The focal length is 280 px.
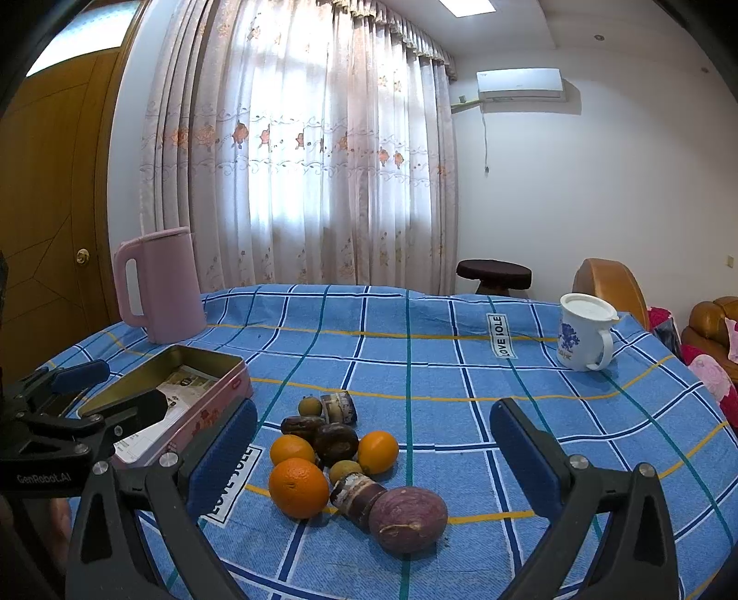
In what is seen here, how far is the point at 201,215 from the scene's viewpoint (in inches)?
36.90

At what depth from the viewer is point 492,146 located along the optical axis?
2040 millimetres

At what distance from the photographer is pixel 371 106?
4.570 ft

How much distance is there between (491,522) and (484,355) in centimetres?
27.7

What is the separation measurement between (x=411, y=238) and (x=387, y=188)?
1.637 ft

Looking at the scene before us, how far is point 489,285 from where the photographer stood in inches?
78.33

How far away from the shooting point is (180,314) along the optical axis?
0.453m

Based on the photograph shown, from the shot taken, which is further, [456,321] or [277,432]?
[456,321]

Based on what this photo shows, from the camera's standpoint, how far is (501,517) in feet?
0.519

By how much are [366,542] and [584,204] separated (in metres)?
2.566

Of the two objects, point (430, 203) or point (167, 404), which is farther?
point (430, 203)

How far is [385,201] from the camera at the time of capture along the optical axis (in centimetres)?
173.1

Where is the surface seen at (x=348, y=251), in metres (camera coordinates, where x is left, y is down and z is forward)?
(0.126, -0.365, 1.524)

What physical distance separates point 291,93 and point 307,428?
1.533 meters

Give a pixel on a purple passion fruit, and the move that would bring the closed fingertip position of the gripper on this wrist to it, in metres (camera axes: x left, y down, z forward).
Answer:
[407,518], offset (-0.019, 0.079, 0.004)

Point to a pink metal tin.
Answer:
(217, 406)

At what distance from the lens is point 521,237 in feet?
7.068

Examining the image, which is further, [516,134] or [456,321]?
[516,134]

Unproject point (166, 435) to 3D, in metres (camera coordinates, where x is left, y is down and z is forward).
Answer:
(0.178, 0.102, 0.182)
